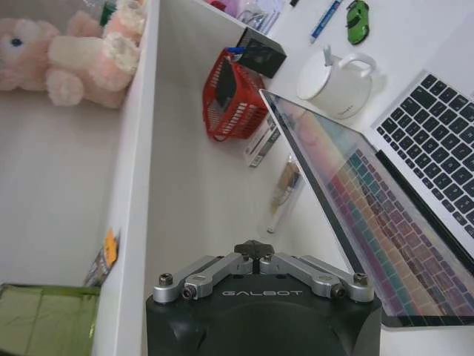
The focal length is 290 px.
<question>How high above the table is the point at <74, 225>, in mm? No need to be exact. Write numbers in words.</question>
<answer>Three hundred eighty-two millimetres</answer>
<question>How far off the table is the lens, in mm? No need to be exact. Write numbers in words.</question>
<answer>Three hundred ninety millimetres</answer>
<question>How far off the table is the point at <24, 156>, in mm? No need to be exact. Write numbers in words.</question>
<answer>Four hundred eighty-three millimetres</answer>
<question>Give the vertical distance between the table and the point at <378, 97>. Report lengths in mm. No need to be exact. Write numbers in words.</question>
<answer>Zero millimetres</answer>
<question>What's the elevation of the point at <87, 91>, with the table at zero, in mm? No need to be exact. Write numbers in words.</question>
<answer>Four hundred fourteen millimetres</answer>
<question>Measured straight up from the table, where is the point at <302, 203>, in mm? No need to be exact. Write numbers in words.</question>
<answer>Zero millimetres</answer>
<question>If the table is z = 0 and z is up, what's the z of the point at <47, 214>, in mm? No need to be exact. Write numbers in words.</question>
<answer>Four hundred twenty-five millimetres</answer>
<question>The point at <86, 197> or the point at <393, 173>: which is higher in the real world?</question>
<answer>The point at <86, 197></answer>
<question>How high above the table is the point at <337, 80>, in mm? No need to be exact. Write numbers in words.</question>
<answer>Seventy-five millimetres</answer>
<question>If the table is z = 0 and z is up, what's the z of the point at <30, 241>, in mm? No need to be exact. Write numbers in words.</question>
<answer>Four hundred thirty-five millimetres</answer>
